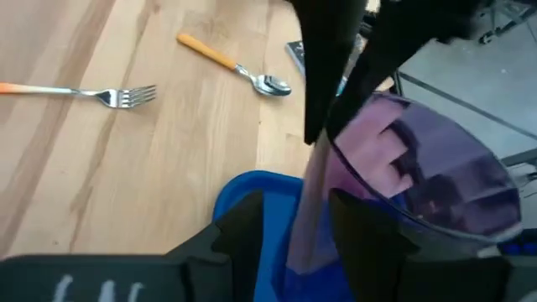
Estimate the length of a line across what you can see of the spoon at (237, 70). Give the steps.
Physical size: about 16.4 cm
Edges: (191, 48), (287, 95)
Size in pixels = sqrt((287 - 191)^2 + (95 - 48)^2) = 107 px
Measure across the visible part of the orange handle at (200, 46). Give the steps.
Physical size: about 9.6 cm
Edges: (178, 35), (235, 66)
Size in pixels = sqrt((235 - 178)^2 + (66 - 35)^2) = 65 px
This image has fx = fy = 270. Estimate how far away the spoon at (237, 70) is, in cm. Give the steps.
Distance from the camera = focal length * physical size / size in pixels = 270 * 16.4 / 107 = 41.4 cm
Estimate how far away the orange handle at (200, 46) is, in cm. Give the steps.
Distance from the camera = focal length * physical size / size in pixels = 270 * 9.6 / 65 = 39.9 cm
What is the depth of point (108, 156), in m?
0.31
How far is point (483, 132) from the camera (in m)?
2.42
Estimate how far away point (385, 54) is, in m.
0.10
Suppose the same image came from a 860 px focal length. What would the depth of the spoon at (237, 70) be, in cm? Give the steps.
Distance from the camera = focal length * physical size / size in pixels = 860 * 16.4 / 107 = 131.8 cm
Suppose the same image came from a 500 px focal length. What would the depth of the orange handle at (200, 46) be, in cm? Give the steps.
Distance from the camera = focal length * physical size / size in pixels = 500 * 9.6 / 65 = 73.8 cm
